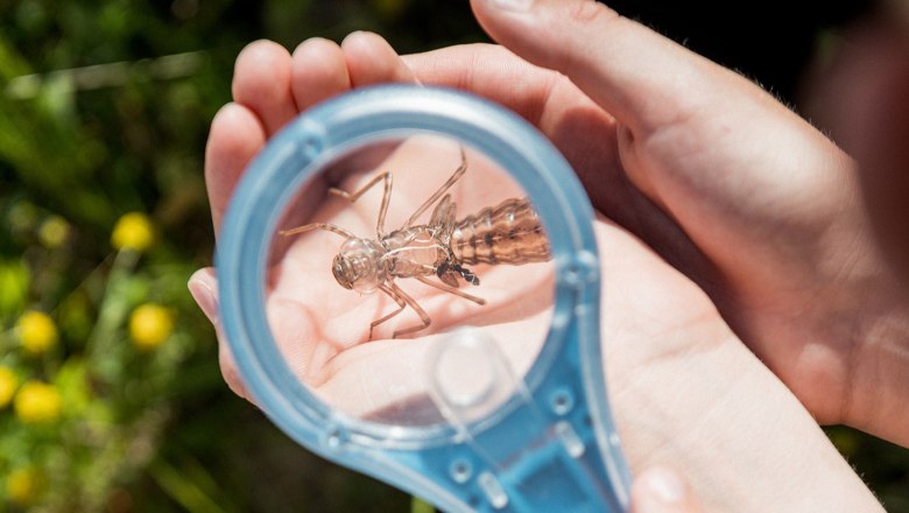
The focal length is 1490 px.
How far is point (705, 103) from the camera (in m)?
0.368
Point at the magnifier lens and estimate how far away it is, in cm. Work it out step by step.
Position in the image: (409, 281)
Endpoints: (402, 423), (418, 134)
Apparent size = sqrt((418 - 402)**2 + (423 - 134)**2) = 289 px
Physical size ~ 7.3 cm
Depth = focal length * physical size / apparent size = 1490 * 7.3 / 289 = 37.6 cm
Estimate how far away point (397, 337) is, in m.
0.378
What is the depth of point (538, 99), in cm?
40.2
